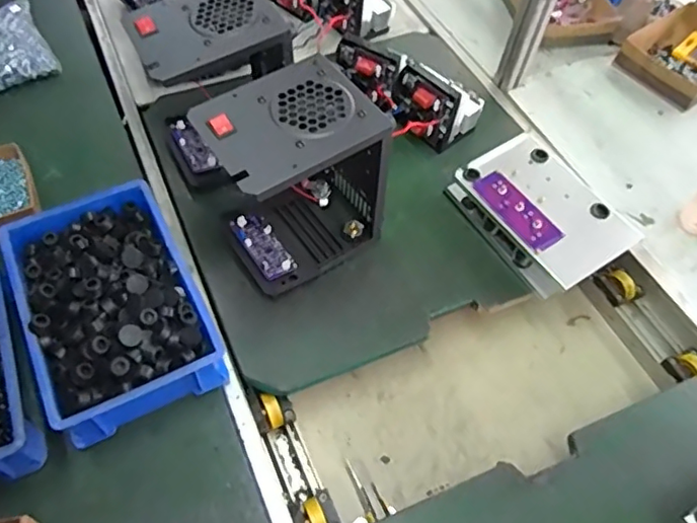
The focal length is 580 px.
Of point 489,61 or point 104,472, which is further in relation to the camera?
point 489,61

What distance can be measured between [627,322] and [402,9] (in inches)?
29.14

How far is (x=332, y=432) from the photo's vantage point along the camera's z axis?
77.9 cm

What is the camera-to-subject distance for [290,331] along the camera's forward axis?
76.7 centimetres

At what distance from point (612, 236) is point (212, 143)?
554 mm

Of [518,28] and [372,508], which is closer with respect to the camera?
[372,508]

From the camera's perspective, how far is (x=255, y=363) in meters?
0.75

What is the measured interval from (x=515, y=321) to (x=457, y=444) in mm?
213

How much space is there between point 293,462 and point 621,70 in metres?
0.94

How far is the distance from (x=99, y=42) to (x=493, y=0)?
825 millimetres

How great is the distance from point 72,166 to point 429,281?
1.997 feet

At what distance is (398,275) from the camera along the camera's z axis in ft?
2.67

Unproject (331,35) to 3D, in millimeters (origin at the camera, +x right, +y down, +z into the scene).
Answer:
(-32, -417, 1066)

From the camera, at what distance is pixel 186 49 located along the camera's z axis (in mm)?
724

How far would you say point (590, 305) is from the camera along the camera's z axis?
2.998 ft

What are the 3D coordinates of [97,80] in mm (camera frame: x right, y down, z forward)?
(-466, -336, 1043)

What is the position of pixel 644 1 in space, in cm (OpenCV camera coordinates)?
(57.9, -51.0, 117.1)

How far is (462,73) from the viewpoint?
111.8cm

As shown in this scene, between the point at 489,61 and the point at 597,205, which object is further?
the point at 489,61

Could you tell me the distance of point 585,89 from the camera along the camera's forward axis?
1.09m

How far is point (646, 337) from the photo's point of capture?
2.871 feet

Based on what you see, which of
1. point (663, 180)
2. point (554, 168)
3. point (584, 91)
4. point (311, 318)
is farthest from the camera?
point (584, 91)

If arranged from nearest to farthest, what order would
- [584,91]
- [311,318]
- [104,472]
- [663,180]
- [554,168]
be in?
[104,472] → [311,318] → [554,168] → [663,180] → [584,91]
